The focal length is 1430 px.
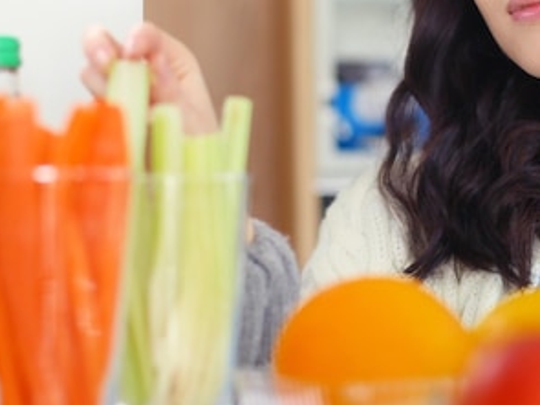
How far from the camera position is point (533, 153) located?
1823 millimetres

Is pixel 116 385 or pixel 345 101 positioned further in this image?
pixel 345 101

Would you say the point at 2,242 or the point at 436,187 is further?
the point at 436,187

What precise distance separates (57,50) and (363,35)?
95.6 inches

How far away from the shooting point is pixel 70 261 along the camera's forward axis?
67cm

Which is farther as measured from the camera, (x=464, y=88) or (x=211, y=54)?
(x=211, y=54)

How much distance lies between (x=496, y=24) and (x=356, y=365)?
1.04 metres

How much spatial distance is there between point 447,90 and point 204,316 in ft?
3.94

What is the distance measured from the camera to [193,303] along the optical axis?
2.35 feet

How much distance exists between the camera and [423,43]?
1.86m

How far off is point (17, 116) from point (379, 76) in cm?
269

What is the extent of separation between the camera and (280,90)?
3266 mm

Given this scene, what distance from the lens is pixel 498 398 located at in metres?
0.48

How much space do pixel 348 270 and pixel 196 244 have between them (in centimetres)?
107

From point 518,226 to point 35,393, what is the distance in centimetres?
114

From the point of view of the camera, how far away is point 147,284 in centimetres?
72

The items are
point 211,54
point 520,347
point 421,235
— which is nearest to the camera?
point 520,347

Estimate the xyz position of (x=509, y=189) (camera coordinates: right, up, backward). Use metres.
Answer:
(0.30, 0.02, -1.77)

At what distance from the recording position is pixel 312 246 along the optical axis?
10.6 ft

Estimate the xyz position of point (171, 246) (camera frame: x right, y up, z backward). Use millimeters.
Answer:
(-48, -21, -708)

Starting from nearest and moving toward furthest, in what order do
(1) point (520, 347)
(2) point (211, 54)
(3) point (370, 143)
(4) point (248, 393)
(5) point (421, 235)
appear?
(1) point (520, 347) → (4) point (248, 393) → (5) point (421, 235) → (2) point (211, 54) → (3) point (370, 143)

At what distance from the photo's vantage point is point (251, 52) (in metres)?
3.08

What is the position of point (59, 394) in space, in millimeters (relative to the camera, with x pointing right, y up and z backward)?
(-98, -90, -686)
